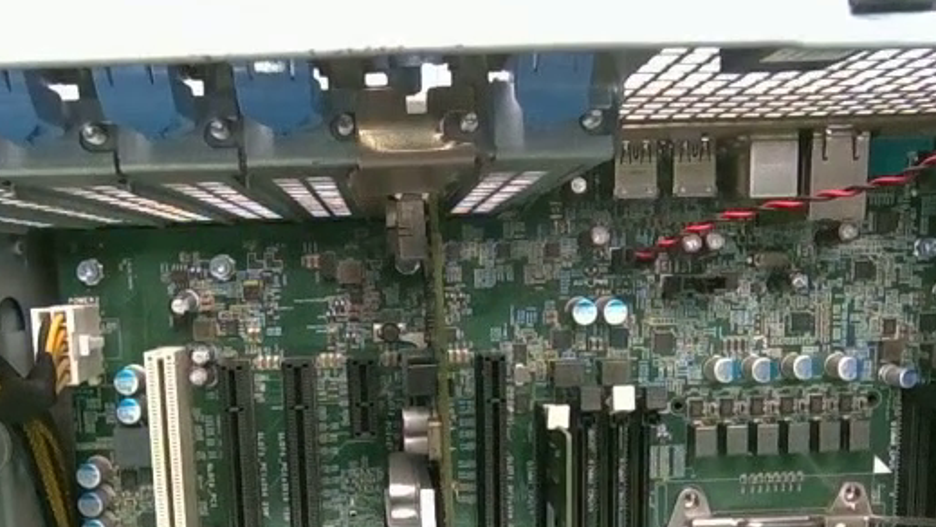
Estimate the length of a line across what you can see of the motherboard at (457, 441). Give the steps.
Real size ≈ 27.5 cm
Opposite edges: (76, 441), (900, 441)
Size in the image = 900 − 76 = 824 px
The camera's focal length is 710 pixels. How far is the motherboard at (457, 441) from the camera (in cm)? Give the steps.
Depth = focal length × real size / size in the image = 710 × 27.5 / 824 = 23.7 cm
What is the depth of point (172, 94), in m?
0.104
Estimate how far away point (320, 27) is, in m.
0.075
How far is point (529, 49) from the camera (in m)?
0.077
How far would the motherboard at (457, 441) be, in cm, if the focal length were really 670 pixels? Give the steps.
Depth = focal length × real size / size in the image = 670 × 27.5 / 824 = 22.4 cm
